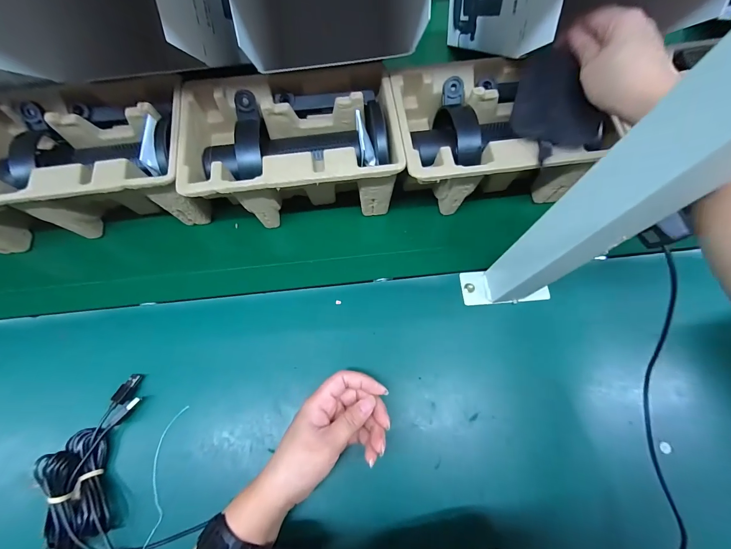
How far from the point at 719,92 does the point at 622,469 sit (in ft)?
1.14

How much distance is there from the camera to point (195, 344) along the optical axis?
36.6cm

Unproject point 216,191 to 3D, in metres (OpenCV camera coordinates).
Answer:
(-0.142, -0.080, 0.307)

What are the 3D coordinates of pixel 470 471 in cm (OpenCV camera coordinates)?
(10.3, 19.4, 31.6)

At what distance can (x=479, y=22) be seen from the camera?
1.337ft

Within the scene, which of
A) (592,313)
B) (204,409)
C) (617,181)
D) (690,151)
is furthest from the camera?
(592,313)

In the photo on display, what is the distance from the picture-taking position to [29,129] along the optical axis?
1.143 ft

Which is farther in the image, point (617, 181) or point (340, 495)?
point (340, 495)

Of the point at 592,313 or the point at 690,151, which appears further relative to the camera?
the point at 592,313

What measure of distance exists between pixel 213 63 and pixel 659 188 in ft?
1.23

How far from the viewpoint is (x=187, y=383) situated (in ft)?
1.15

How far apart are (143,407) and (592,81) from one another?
1.757 ft

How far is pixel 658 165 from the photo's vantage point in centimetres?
15.6

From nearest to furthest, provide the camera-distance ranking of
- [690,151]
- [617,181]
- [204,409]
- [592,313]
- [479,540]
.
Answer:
1. [690,151]
2. [617,181]
3. [479,540]
4. [204,409]
5. [592,313]

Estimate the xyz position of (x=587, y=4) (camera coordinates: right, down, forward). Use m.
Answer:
(0.201, -0.244, 0.291)

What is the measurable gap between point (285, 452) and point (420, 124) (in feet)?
1.25

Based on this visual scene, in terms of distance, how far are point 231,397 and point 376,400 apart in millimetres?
160

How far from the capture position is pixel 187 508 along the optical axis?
1.009 ft

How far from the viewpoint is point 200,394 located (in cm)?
34.6

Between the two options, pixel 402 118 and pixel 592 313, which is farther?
pixel 592 313

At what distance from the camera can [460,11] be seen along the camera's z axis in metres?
0.46

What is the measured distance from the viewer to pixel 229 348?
0.36 metres

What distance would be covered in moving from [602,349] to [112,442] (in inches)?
20.98
